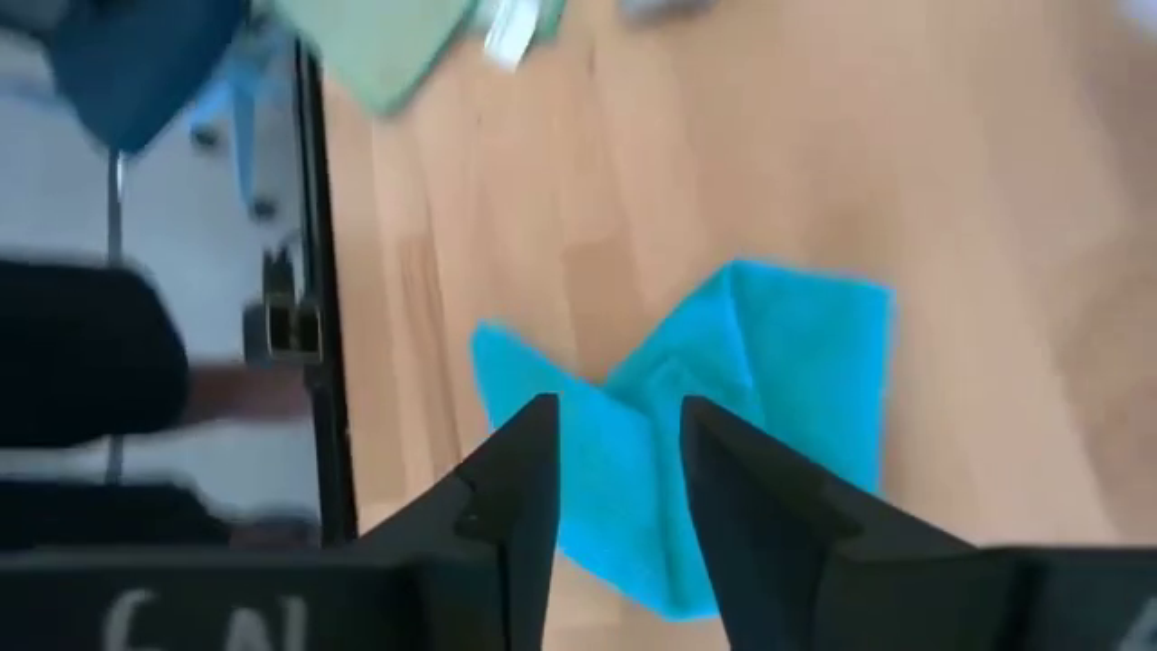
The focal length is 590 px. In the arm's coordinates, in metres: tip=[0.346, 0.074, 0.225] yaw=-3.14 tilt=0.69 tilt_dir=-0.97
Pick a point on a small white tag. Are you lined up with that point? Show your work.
Small white tag: pixel (519, 35)
Where the gripper would land if lowered vertically: (777, 437)
Gap right in the picture ≈ -0.153 m
Gap up in the picture ≈ 0.277 m
Picture right, in the arm's axes = (cos(yaw), sin(yaw)) = (cos(-3.14), sin(-3.14)) = (-1.000, -0.002)
Picture up, in the arm's axes = (-sin(yaw), cos(yaw)) = (0.002, -1.000)
Move = gap right * picture right + gap up * picture up = -0.153 * (-1.000, -0.002) + 0.277 * (0.002, -1.000) = (0.154, -0.277) m
New position = tip + move = (0.346, 0.074) + (0.154, -0.277) = (0.500, -0.203) m
Distance to move = sqrt(0.154^2 + (-0.277)^2) = 0.317 m
Lined up (within 0.02 m)? 0.317 >= 0.02, so no
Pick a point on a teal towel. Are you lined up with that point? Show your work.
Teal towel: pixel (769, 344)
Where the gripper would land if lowered vertically: (777, 437)
Gap right in the picture ≈ -0.001 m
Gap up in the picture ≈ 0.050 m
Picture right, in the arm's axes = (cos(yaw), sin(yaw)) = (cos(-3.14), sin(-3.14)) = (-1.000, -0.002)
Picture up, in the arm's axes = (-sin(yaw), cos(yaw)) = (0.002, -1.000)
Move = gap right * picture right + gap up * picture up = -0.001 * (-1.000, -0.002) + 0.050 * (0.002, -1.000) = (0.001, -0.050) m
New position = tip + move = (0.346, 0.074) + (0.001, -0.050) = (0.347, 0.024) m
Distance to move = sqrt(0.001^2 + (-0.050)^2) = 0.050 m
Lined up (within 0.02 m)? 0.050 >= 0.02, so no
